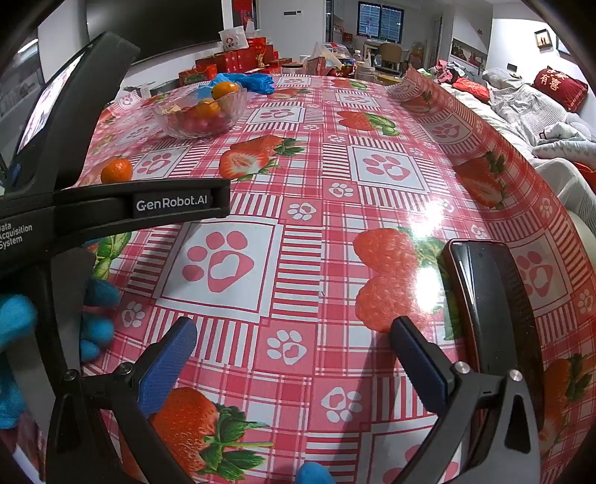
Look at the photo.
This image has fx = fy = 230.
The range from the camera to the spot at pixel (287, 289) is 128 mm.
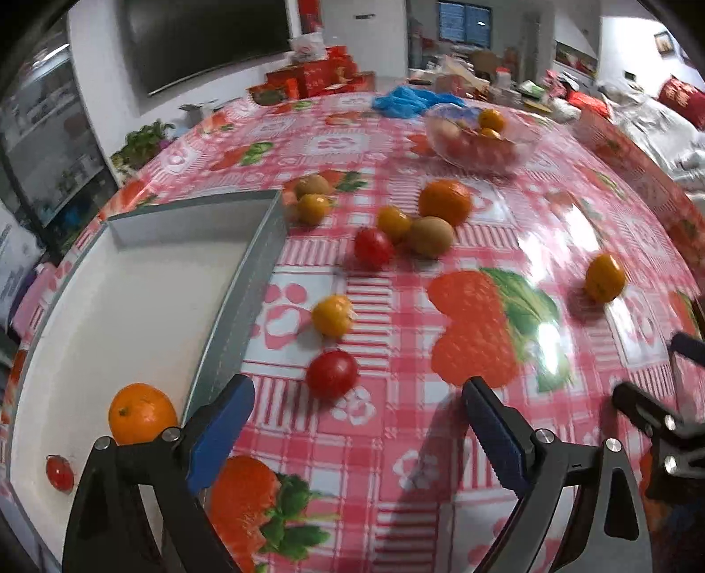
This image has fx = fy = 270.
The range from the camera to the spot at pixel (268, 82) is 1640 mm.
